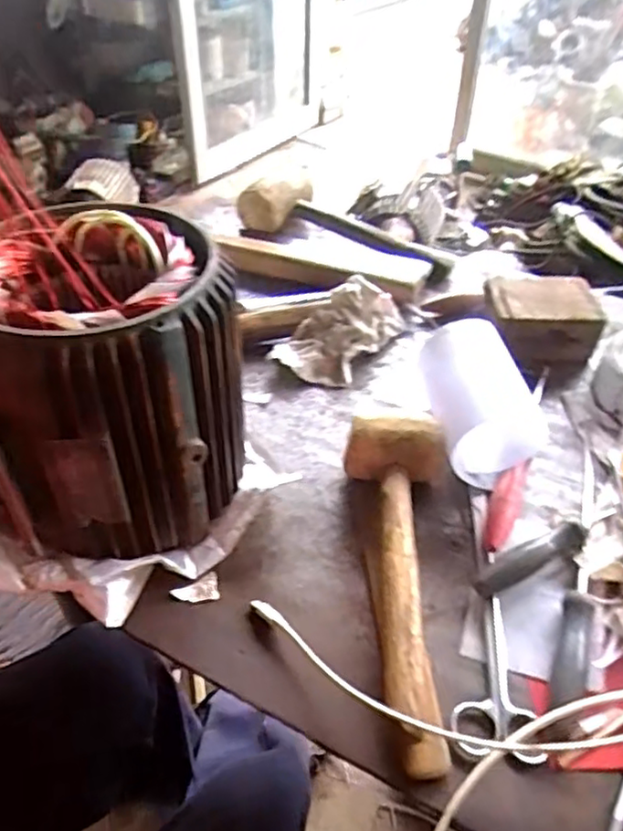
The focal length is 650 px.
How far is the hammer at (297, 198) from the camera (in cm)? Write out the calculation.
Edge pixels: (238, 196), (455, 258)
Actual size across the line of sight ≈ 28.3 cm
Size in pixels = √((455 − 238)² + (258 − 196)²) = 226 px
Depth = focal length × actual size ÷ size in pixels = 650 × 28.3 ÷ 226 = 81.4 cm
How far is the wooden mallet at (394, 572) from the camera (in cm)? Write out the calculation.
Edge pixels: (405, 410), (409, 777)
Actual size across the line of sight ≈ 26.1 cm
Size in pixels = √((409 − 405)² + (777 − 410)²) = 367 px
Depth = focal length × actual size ÷ size in pixels = 650 × 26.1 ÷ 367 = 46.2 cm
